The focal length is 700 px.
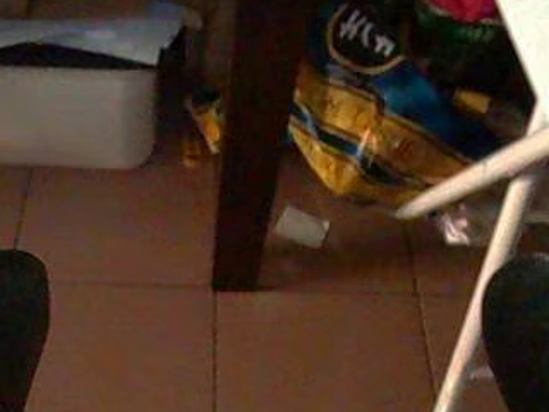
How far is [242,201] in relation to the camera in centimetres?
74.6

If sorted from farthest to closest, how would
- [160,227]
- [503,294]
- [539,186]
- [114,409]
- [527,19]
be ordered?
[160,227] > [114,409] > [539,186] > [527,19] > [503,294]

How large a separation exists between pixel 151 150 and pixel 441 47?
1.327 ft

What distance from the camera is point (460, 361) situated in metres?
0.70

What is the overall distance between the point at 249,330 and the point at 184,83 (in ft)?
1.14

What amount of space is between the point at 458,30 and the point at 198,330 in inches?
19.40

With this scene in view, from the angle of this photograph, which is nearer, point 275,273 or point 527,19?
point 527,19

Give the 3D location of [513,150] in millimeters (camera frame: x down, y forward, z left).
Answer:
(-43, 569, -188)

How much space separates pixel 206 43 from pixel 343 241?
1.023ft

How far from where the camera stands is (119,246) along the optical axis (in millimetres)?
901

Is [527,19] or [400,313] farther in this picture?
[400,313]

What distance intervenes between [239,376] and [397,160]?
1.027ft

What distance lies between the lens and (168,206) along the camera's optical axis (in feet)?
3.10

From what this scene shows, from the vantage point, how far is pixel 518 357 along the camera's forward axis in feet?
0.30

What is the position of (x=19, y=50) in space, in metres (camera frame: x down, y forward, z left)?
(-0.179, 0.802, 0.293)

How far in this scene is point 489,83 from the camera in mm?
954

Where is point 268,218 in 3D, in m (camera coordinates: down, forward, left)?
(0.015, 0.765, 0.007)

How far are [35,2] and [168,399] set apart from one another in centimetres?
48.8

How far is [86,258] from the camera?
0.89 metres

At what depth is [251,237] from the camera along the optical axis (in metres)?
0.79

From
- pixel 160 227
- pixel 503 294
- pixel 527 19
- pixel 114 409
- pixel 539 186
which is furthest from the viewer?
pixel 160 227

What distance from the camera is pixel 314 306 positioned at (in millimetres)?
890

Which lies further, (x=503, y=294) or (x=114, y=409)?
(x=114, y=409)
